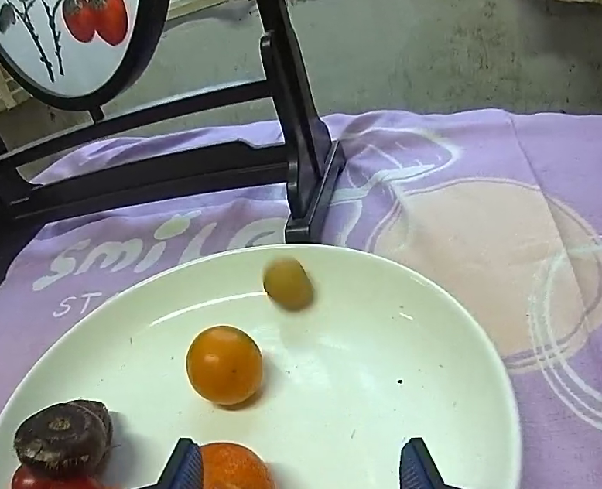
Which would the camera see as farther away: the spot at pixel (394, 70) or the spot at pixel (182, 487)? The spot at pixel (394, 70).
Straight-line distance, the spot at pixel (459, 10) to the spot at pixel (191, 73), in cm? 57.1 cm.
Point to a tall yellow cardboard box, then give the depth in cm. This photo doesn't show any tall yellow cardboard box.
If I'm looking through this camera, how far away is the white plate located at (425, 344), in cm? 21.8 cm.
